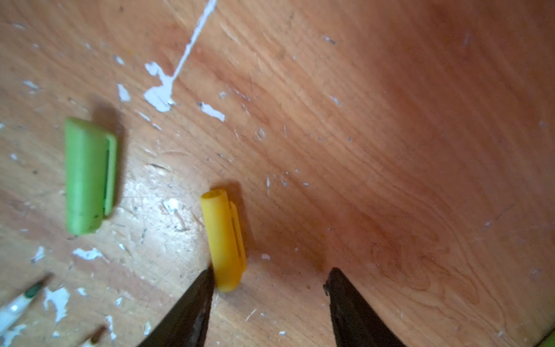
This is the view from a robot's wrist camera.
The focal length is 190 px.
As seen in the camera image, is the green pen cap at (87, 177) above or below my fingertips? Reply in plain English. In the camera image, the green pen cap at (87, 177) is above the fingertips.
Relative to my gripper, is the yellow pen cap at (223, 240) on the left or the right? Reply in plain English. It's left for the yellow pen cap at (223, 240).
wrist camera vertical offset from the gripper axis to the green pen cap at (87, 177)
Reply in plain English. A correction of 5.1 centimeters up.
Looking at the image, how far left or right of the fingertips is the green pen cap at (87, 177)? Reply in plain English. Close to 6.9 centimeters left.
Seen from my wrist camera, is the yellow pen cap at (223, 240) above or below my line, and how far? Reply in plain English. Approximately 2.4 centimeters up.
